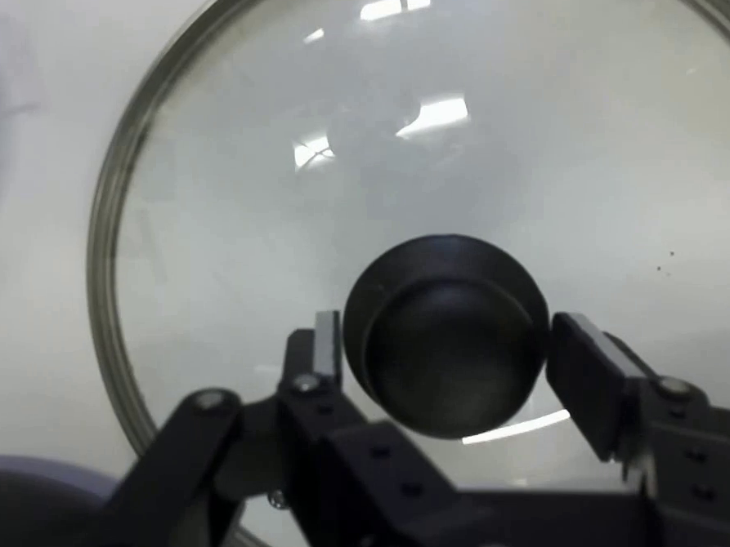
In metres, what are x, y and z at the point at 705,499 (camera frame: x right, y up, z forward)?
(0.049, -0.033, 0.089)

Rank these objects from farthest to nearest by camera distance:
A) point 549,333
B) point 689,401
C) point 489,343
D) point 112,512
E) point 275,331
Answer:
point 275,331 → point 549,333 → point 489,343 → point 689,401 → point 112,512

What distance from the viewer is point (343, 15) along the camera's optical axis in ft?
0.674

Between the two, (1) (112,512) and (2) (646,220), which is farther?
(2) (646,220)

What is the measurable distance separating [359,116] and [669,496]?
6.25 inches

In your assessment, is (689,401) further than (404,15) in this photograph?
No

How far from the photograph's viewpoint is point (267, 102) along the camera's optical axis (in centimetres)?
21.3

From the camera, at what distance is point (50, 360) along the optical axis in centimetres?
23.9

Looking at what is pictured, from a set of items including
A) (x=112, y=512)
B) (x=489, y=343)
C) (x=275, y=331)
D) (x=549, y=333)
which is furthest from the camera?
(x=275, y=331)

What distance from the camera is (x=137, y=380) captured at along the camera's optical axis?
9.53 inches

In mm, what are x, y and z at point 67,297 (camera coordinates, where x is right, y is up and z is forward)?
(-118, -10, 233)

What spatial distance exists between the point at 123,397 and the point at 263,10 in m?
0.157

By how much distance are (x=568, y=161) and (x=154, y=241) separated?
0.509ft

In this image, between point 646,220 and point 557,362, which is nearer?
point 557,362

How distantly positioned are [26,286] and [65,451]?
0.238 ft

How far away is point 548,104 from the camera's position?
209mm

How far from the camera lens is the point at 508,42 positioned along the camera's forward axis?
0.205m

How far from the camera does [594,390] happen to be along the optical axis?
0.466 feet

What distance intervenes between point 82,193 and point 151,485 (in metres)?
0.162

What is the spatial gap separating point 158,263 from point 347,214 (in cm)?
7.7

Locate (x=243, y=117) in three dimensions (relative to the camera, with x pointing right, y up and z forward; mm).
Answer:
(-44, 56, 216)

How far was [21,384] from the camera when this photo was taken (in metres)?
0.242

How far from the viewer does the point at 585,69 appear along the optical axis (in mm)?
206
